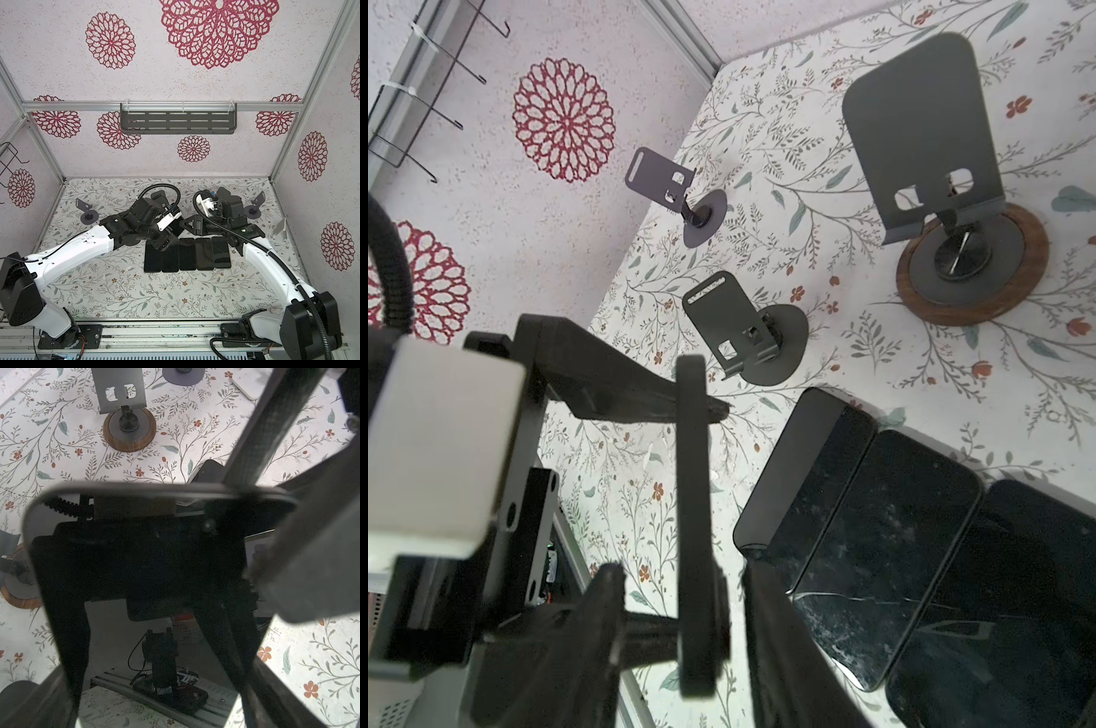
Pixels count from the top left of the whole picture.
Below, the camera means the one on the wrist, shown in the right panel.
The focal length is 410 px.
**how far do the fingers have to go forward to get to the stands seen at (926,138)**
The stands seen at (926,138) is 20.4cm ahead.

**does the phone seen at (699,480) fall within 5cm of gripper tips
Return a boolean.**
True

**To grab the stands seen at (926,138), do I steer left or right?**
Right, judging by the image.

